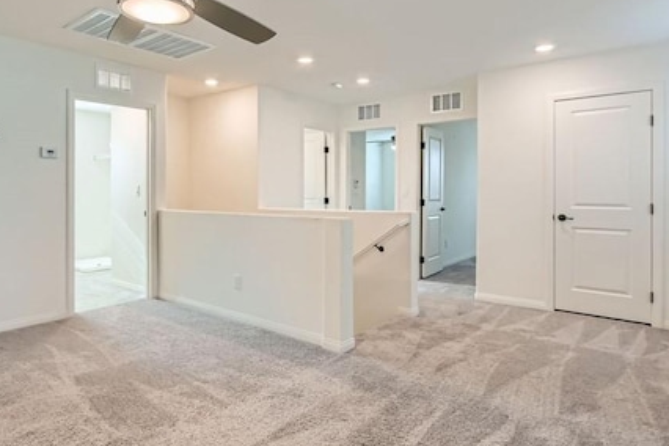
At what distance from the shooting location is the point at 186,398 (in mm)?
2502

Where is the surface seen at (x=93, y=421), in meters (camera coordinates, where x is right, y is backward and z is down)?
(-1.26, -2.18, 1.03)

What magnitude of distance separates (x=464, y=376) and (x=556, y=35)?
2845mm

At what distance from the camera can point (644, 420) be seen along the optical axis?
2.64 metres

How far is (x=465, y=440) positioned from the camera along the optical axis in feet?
7.52

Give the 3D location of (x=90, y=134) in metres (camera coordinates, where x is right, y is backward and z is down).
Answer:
(-4.11, -6.70, -1.49)

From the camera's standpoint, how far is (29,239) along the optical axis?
3.54m

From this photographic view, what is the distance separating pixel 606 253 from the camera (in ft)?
15.0

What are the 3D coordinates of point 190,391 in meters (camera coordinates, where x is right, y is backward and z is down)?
(-0.87, -2.58, 1.00)

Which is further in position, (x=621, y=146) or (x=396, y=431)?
(x=621, y=146)

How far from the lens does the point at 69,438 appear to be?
202 cm

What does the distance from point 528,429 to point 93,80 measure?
4.36 metres

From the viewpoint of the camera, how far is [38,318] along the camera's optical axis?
3.65 meters

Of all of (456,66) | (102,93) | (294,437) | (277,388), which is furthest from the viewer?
(456,66)

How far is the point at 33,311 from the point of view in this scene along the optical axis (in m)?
3.62

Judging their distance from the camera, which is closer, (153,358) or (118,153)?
(153,358)

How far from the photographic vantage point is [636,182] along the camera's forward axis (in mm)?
4394

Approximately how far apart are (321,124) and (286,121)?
826mm

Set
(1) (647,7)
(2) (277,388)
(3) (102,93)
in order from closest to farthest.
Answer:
(2) (277,388), (1) (647,7), (3) (102,93)

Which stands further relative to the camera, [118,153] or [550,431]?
[118,153]

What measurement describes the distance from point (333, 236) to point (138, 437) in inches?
70.9

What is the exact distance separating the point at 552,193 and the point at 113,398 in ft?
14.2

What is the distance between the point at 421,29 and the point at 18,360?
393 centimetres
